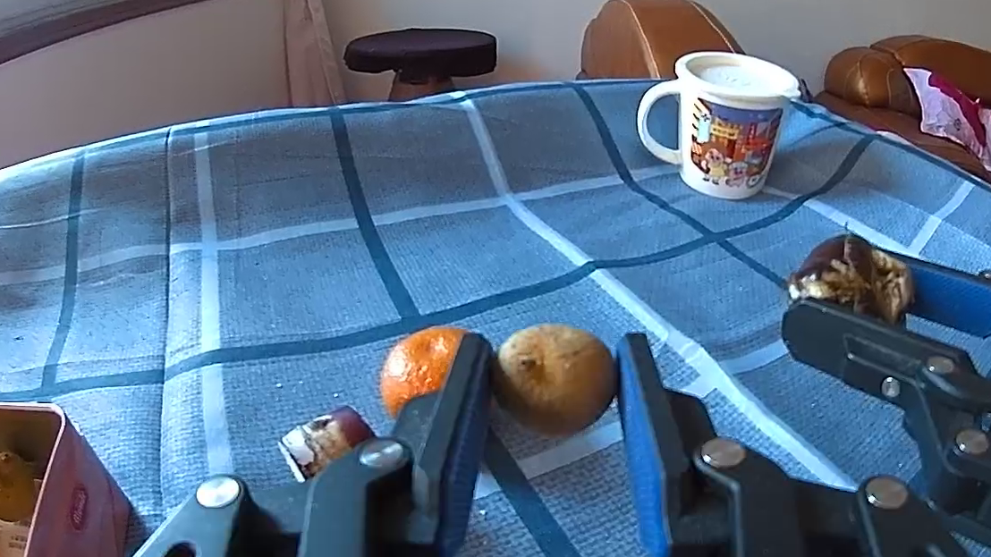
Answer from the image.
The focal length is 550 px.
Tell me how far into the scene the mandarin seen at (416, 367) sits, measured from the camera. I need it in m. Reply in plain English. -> From the lens, the mandarin seen at (416, 367) is about 0.192 meters away.
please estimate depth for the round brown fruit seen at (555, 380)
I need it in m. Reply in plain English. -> In this image, the depth of the round brown fruit seen at (555, 380) is roughly 0.108 meters.
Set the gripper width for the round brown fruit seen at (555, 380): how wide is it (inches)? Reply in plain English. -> A gripper closing on the round brown fruit seen at (555, 380) needs an opening of about 1.0 inches.
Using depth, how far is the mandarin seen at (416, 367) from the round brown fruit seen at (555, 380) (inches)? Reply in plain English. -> The direct distance between the mandarin seen at (416, 367) and the round brown fruit seen at (555, 380) works out to 4.0 inches.
